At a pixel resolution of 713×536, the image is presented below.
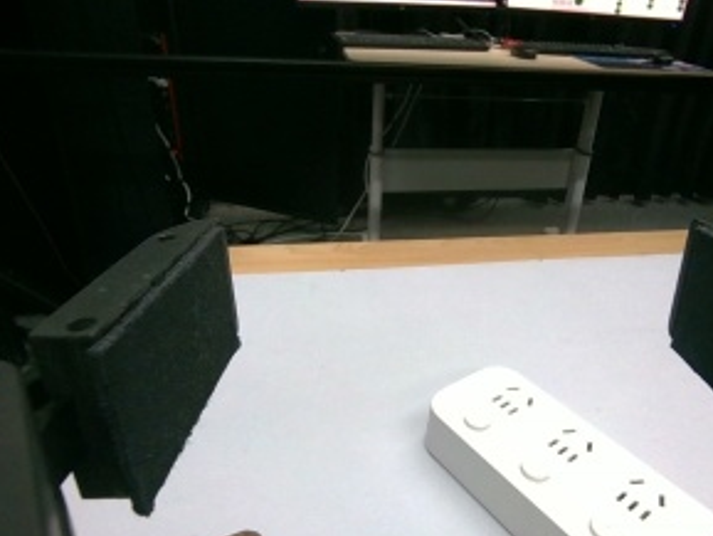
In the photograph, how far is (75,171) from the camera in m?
1.44

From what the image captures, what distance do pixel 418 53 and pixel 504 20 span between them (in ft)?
1.77

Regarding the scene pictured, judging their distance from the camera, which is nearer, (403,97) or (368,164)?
(368,164)

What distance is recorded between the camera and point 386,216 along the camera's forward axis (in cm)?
238.9

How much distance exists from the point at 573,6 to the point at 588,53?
0.25 m

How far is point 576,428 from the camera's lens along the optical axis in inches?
11.39

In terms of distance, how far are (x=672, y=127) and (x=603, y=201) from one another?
0.49 metres

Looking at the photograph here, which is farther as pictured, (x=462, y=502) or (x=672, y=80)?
(x=672, y=80)

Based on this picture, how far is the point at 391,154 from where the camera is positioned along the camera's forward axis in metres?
1.99

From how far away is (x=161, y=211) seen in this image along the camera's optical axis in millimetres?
1655

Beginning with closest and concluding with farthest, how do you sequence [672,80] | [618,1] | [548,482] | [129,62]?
[548,482]
[129,62]
[672,80]
[618,1]

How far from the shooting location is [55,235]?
1447 millimetres

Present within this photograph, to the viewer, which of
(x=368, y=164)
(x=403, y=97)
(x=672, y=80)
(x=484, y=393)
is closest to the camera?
(x=484, y=393)

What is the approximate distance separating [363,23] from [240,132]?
0.69 metres

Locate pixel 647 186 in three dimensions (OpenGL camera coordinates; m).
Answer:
(1.540, 0.432, -2.681)

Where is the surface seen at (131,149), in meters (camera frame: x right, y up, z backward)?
(-0.607, 0.323, -1.533)

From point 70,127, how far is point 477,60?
105.7 cm

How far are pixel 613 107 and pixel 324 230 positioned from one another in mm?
1531

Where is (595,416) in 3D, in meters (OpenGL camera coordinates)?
(0.159, -0.098, -0.339)

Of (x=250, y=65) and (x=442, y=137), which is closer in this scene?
(x=250, y=65)

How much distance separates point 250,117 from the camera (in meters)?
2.18

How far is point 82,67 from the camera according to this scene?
110.8 centimetres

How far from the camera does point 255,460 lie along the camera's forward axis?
31.4 centimetres
